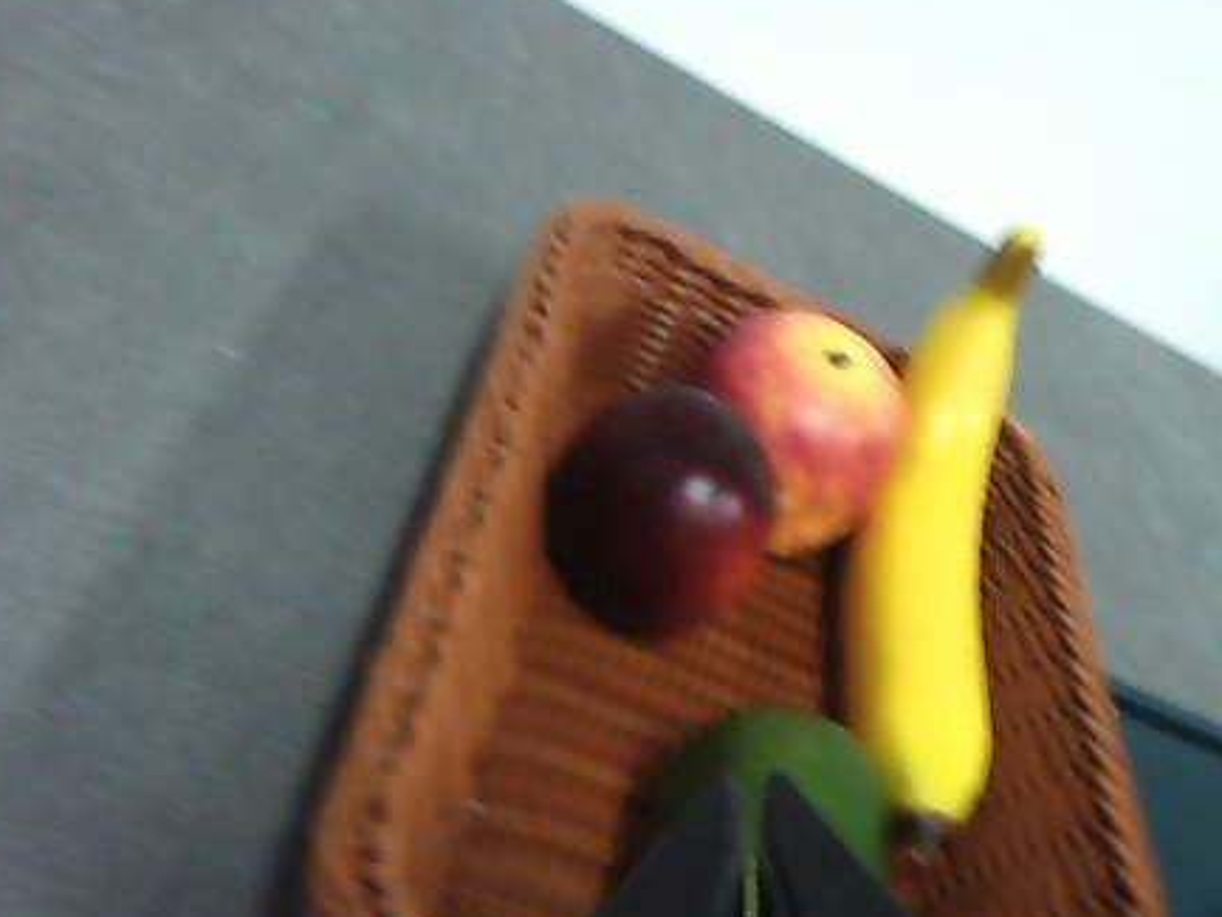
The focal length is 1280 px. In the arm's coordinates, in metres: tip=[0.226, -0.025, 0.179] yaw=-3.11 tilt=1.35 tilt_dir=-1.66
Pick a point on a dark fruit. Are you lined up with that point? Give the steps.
Dark fruit: at (658, 503)
Where the gripper would land if lowered straight down: below the picture
Error right in the picture: about 0.023 m
Error up in the picture: about 0.186 m
Picture right, in the arm's axes = (cos(yaw), sin(yaw)) = (cos(-3.11), sin(-3.11)) = (-1.000, -0.032)
Picture up, in the arm's axes = (-sin(yaw), cos(yaw)) = (0.032, -1.000)
Move = error right * picture right + error up * picture up = 0.023 * (-1.000, -0.032) + 0.186 * (0.032, -1.000) = (-0.017, -0.187) m
Goal = tip + move = (0.226, -0.025) + (-0.017, -0.187) = (0.209, -0.212) m
Length of the move = sqrt((-0.017)^2 + (-0.187)^2) = 0.188 m
Lined up (within 0.02 m)? 0.188 >= 0.02, so no
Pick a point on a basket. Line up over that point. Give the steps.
Basket: at (509, 729)
Where the gripper would land if lowered straight down: below the picture
Error right in the picture: about 0.011 m
Error up in the picture: about 0.145 m
Picture right, in the arm's axes = (cos(yaw), sin(yaw)) = (cos(-3.11), sin(-3.11)) = (-1.000, -0.032)
Picture up, in the arm's axes = (-sin(yaw), cos(yaw)) = (0.032, -1.000)
Move = error right * picture right + error up * picture up = 0.011 * (-1.000, -0.032) + 0.145 * (0.032, -1.000) = (-0.006, -0.145) m
Goal = tip + move = (0.226, -0.025) + (-0.006, -0.145) = (0.220, -0.170) m
Length of the move = sqrt((-0.006)^2 + (-0.145)^2) = 0.145 m
Already lined up (within 0.02 m)? 0.145 >= 0.02, so no
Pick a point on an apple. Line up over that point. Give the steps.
Apple: at (817, 390)
Where the gripper would land if lowered straight down: below the picture
Error right in the picture: about 0.060 m
Error up in the picture: about 0.243 m
Picture right, in the arm's axes = (cos(yaw), sin(yaw)) = (cos(-3.11), sin(-3.11)) = (-1.000, -0.032)
Picture up, in the arm's axes = (-sin(yaw), cos(yaw)) = (0.032, -1.000)
Move = error right * picture right + error up * picture up = 0.060 * (-1.000, -0.032) + 0.243 * (0.032, -1.000) = (-0.052, -0.245) m
Goal = tip + move = (0.226, -0.025) + (-0.052, -0.245) = (0.174, -0.270) m
Length of the move = sqrt((-0.052)^2 + (-0.245)^2) = 0.250 m
Already lined up (within 0.02 m)? 0.250 >= 0.02, so no
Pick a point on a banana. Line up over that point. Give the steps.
Banana: at (915, 672)
Where the gripper would land if lowered straight down: below the picture
Error right in the picture: about 0.110 m
Error up in the picture: about 0.182 m
Picture right, in the arm's axes = (cos(yaw), sin(yaw)) = (cos(-3.11), sin(-3.11)) = (-1.000, -0.032)
Picture up, in the arm's axes = (-sin(yaw), cos(yaw)) = (0.032, -1.000)
Move = error right * picture right + error up * picture up = 0.110 * (-1.000, -0.032) + 0.182 * (0.032, -1.000) = (-0.104, -0.186) m
Goal = tip + move = (0.226, -0.025) + (-0.104, -0.186) = (0.122, -0.211) m
Length of the move = sqrt((-0.104)^2 + (-0.186)^2) = 0.213 m
Already lined up (within 0.02 m)? 0.213 >= 0.02, so no
